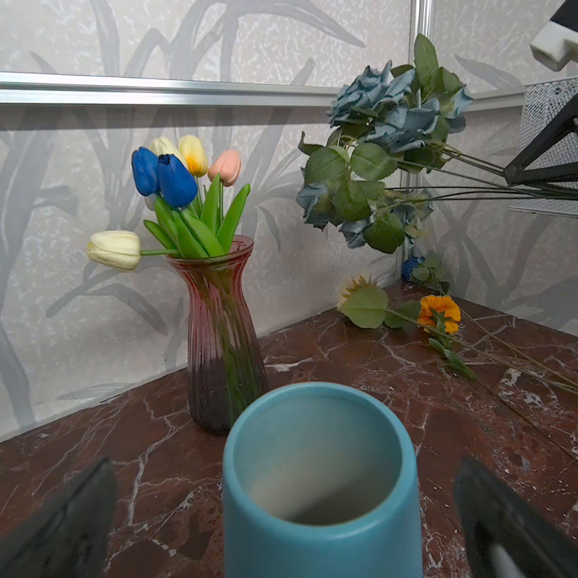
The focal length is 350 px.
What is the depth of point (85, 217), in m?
0.48
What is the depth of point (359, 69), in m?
0.70
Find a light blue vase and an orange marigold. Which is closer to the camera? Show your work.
Light blue vase: at (301, 434), depth ~ 16.3 cm
Orange marigold: at (443, 304), depth ~ 61.7 cm
Compare the depths: 16.3 < 61.7
Closer: light blue vase
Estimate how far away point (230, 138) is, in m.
0.58
